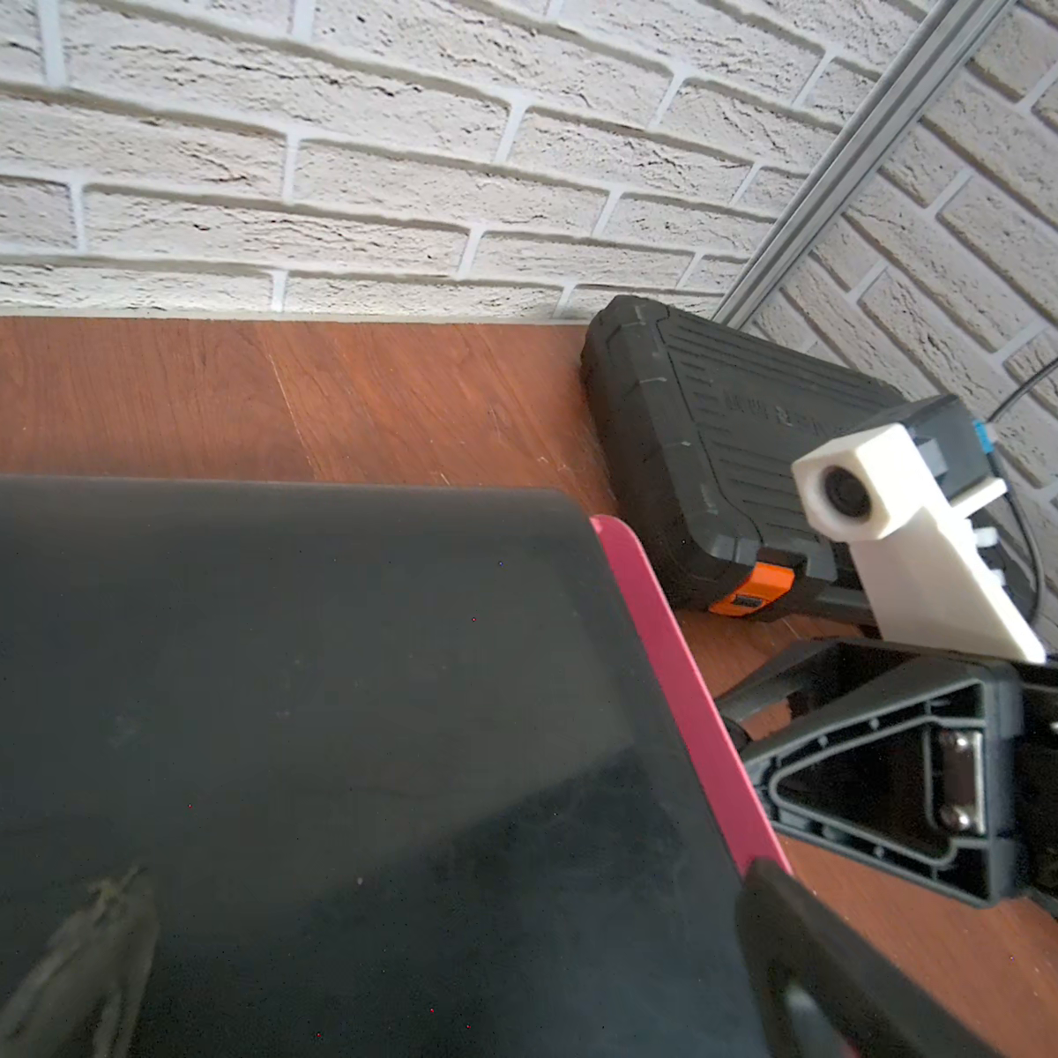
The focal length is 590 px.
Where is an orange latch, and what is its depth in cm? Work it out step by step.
Position in the image: (755, 587)
Edge pixels: (730, 616), (784, 567)
Span in pixels = √((784 - 730)² + (616 - 567)²) = 73 px
True span ≈ 5.0 cm
Depth = focal length · true span / span in pixels = 590 · 5.0 / 73 = 40.4 cm
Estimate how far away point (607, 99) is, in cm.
47.1
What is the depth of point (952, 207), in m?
0.58
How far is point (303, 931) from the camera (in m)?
0.10
